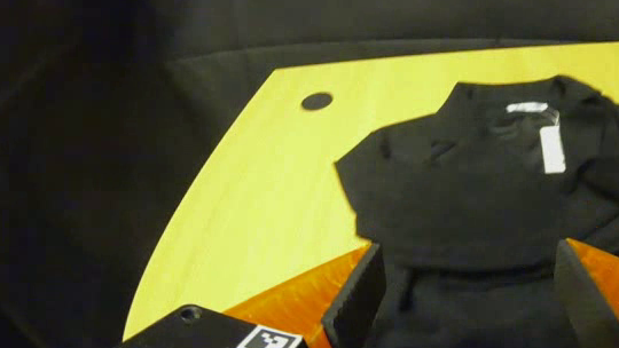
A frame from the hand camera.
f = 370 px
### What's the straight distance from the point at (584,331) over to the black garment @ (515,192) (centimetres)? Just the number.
22.5

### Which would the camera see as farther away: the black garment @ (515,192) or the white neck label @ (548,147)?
white neck label

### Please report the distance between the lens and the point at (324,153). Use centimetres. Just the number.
45.4

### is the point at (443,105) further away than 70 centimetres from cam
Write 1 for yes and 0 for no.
0

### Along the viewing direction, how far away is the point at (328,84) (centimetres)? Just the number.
59.3

